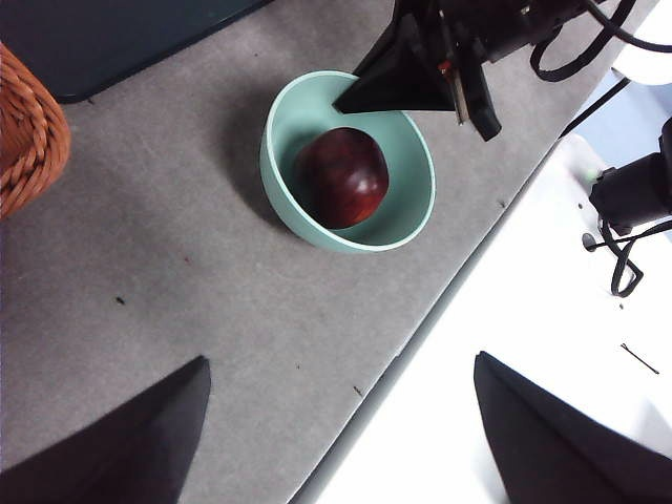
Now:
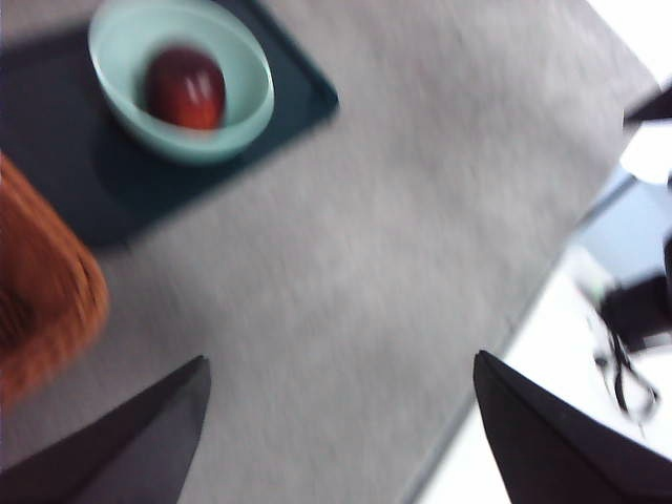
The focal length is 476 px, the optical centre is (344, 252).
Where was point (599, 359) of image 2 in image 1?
[588, 246]
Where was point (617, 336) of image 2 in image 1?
[607, 221]
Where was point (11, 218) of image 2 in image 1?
out of view
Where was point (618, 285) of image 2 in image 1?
[612, 169]
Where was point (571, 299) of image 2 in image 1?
[564, 184]
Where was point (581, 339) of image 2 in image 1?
[571, 223]
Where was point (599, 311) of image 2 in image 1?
[590, 195]
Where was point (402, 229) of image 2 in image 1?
hidden
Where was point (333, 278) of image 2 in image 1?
hidden
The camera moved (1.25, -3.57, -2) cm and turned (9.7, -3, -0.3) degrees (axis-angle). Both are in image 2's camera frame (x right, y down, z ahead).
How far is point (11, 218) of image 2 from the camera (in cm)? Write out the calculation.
Match in image 1: out of view, so can't triangulate
Depth ≈ 25.8 cm
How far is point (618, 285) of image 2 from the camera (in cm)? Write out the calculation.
Match in image 1: (612, 169)
Lens distortion: small
With the camera's turn undone = (612, 169) rotated by (-9.7, 3, 0.3) degrees = (642, 251)
Shift in y = 251 - 285 = -34 px
Pixels from centre = 251 - 252 = -1 px
Depth = (focal length · move down - pixels from centre · move ahead) / shift = (476 · (-3.57) - (-1) · (-2)) / (-34) = (-1699.32 - 2) / (-34) = -1701.32 / (-34) = 50.0 cm
